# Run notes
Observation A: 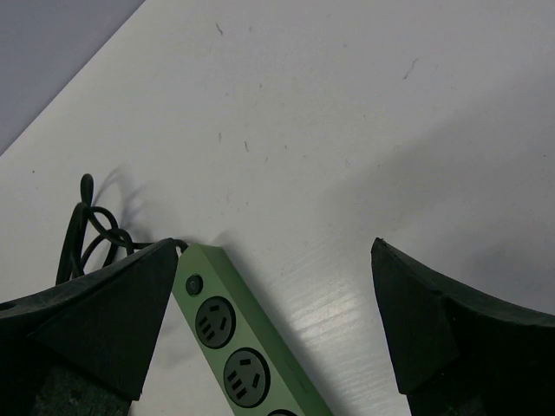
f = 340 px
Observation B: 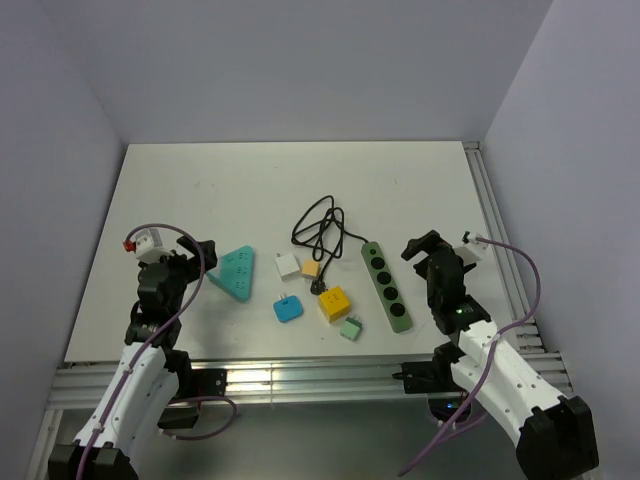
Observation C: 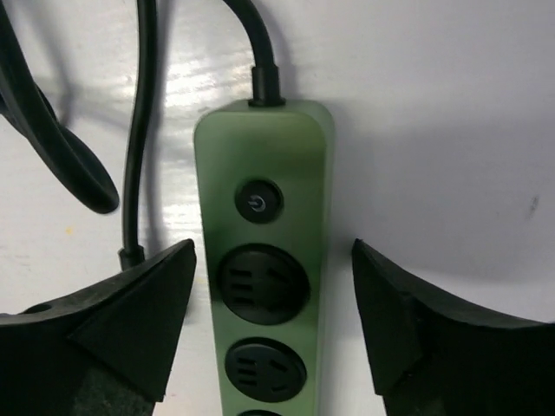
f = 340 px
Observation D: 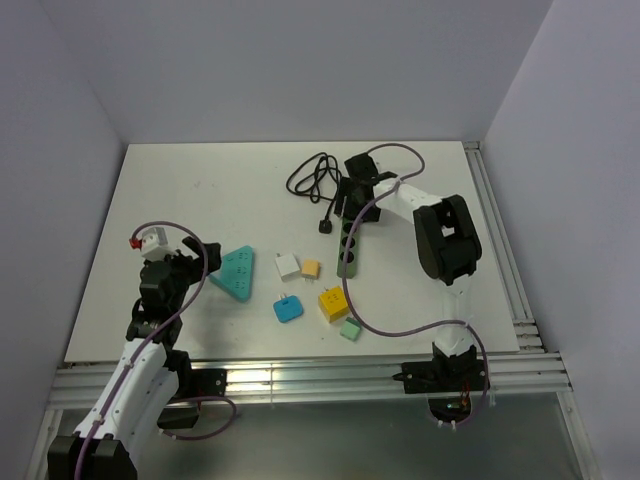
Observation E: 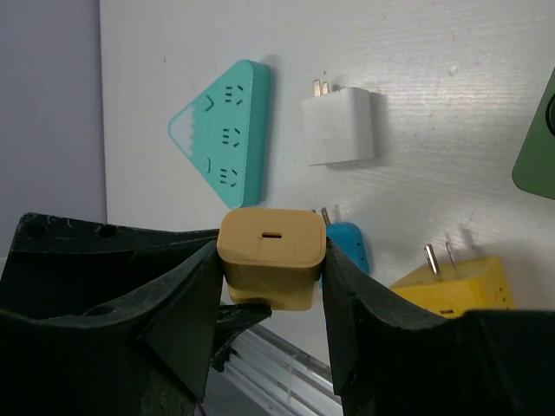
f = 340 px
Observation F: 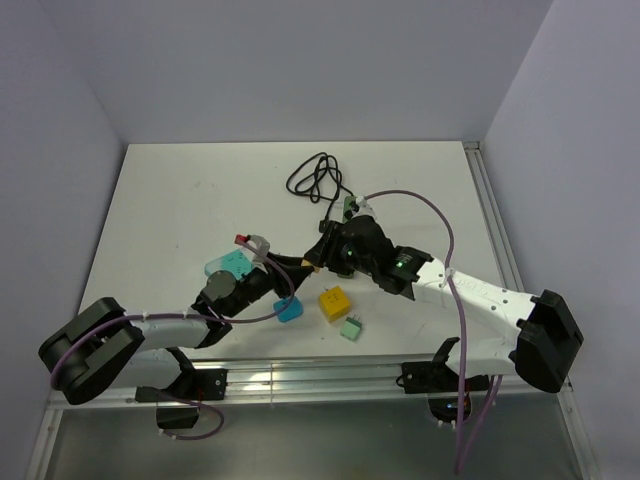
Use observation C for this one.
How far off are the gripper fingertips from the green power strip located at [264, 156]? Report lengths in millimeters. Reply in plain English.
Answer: Straight-line range from the fingertips to the green power strip located at [264, 156]: 53mm.
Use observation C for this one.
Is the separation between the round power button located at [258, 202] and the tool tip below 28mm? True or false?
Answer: False.
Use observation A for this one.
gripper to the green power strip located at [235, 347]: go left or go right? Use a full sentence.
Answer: With respect to the fingers, the green power strip located at [235, 347] is located on the left.
